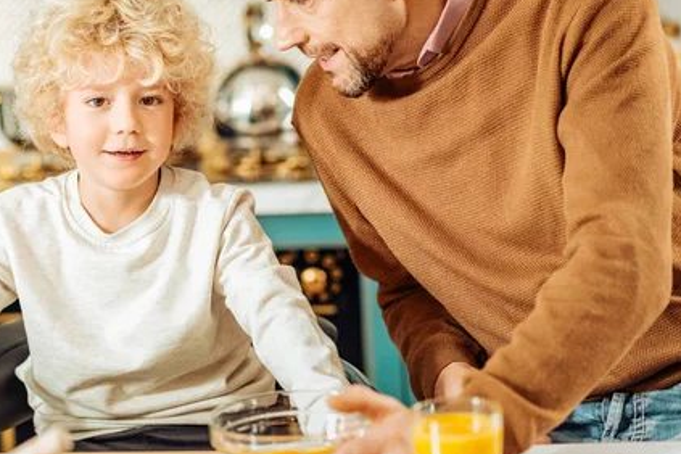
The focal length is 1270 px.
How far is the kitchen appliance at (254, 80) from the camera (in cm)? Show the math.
Edge pixels: (259, 1), (237, 139)
True span ≈ 31.7 cm
Apparent span = √((259 − 237)² + (139 − 1)²) = 140 px
Depth = focal length × true span / apparent span = 1270 × 31.7 / 140 = 287.6 cm
